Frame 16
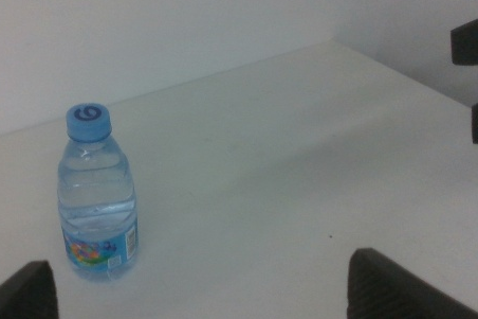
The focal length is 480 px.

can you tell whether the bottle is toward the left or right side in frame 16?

left

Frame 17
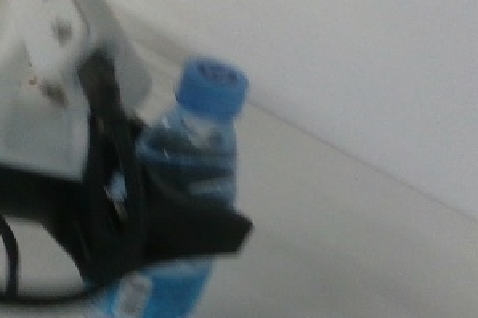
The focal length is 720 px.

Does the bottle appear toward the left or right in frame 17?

left

